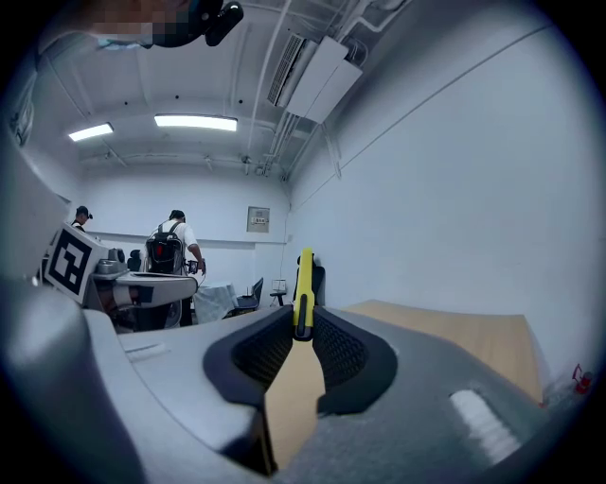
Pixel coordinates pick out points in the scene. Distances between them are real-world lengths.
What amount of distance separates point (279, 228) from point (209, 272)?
5.405 ft

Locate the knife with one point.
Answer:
[304, 279]

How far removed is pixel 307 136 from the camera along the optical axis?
6.768 ft

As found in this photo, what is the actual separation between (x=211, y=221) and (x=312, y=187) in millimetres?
1988

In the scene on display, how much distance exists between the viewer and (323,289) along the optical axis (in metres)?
1.719

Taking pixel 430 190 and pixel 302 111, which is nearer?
pixel 430 190

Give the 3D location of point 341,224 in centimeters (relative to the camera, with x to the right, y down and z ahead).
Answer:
(39.5, -13.6, 148.2)

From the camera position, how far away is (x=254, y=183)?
2831 millimetres

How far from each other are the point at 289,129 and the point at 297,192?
3.740ft

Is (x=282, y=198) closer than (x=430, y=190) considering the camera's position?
No

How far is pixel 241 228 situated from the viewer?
2666 mm

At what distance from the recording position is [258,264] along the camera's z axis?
274.0cm

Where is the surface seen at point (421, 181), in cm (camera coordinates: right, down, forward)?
(74.8, -35.9, 72.0)

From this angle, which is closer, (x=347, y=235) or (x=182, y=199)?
(x=347, y=235)

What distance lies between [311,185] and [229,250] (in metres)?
1.931

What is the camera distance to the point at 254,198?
2809mm

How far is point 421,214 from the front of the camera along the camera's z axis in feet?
2.396

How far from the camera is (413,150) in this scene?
2.452 feet
